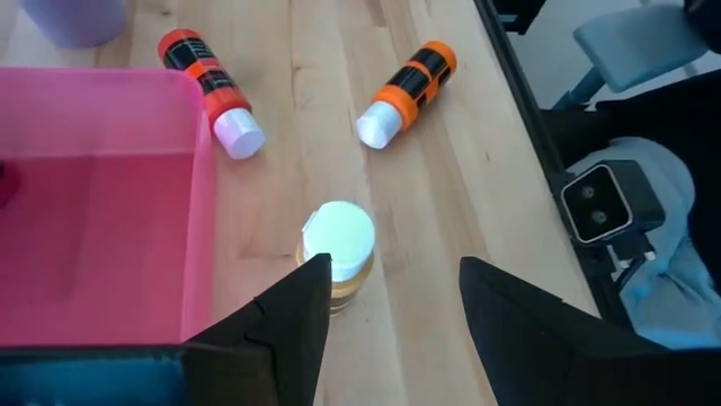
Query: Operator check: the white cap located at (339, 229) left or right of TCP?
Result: left
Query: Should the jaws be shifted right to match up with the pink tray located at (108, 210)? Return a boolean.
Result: false
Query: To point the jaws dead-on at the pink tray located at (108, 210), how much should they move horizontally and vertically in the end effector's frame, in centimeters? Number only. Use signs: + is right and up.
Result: -16.8, -2.3
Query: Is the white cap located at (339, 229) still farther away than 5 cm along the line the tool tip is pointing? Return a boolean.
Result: false
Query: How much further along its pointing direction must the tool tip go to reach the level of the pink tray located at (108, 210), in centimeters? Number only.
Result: 11.2
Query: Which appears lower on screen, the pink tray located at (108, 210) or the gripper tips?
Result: the gripper tips
